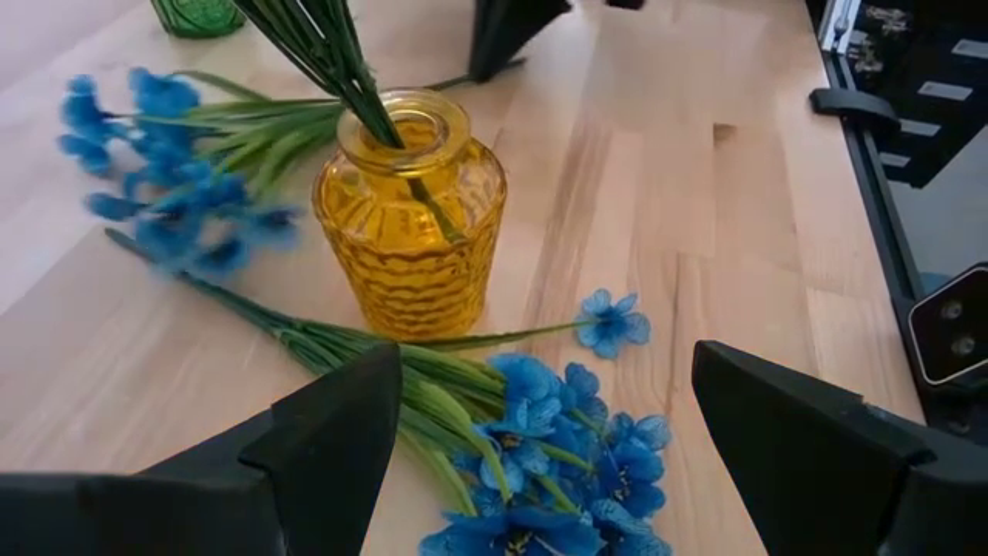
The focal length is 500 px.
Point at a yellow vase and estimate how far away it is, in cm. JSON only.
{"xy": [409, 201], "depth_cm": 17.4}
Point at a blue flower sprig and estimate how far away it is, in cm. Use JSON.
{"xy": [190, 207], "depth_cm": 25.7}
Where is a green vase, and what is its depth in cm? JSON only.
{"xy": [196, 22], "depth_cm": 37.7}
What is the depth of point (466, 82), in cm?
37.0
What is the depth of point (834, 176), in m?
0.329
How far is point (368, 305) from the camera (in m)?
0.220
